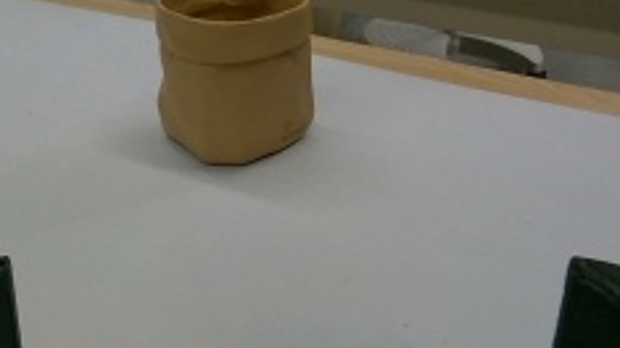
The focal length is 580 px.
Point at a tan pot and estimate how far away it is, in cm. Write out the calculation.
Position in the image: (238, 88)
Edge pixels: (163, 74), (311, 70)
Size in pixels = √((311 − 163)² + (74 − 70)²) = 148 px
Actual size ≈ 7.3 cm
Distance from the camera = focal length × actual size ÷ size in pixels = 580 × 7.3 ÷ 148 = 28.6 cm
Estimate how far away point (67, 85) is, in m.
0.373
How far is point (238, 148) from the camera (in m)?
0.288
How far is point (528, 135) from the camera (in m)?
0.329
